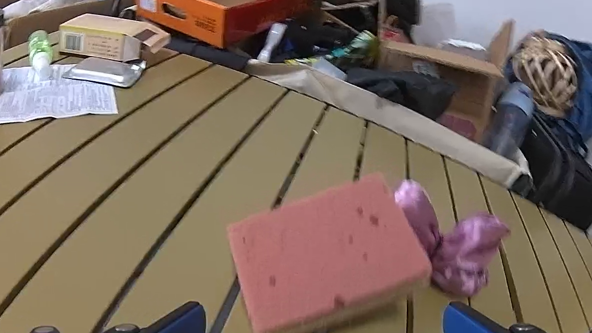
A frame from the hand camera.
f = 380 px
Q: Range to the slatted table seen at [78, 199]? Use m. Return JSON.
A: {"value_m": 0.232}
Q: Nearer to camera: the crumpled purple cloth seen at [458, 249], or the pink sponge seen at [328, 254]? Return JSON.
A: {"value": "pink sponge"}
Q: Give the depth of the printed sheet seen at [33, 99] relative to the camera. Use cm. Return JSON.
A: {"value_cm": 29.4}
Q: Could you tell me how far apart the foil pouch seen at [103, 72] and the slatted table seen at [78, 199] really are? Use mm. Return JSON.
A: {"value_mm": 218}
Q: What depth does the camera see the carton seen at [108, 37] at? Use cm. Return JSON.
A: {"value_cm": 38.8}
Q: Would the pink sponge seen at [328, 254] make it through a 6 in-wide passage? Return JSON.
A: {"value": true}
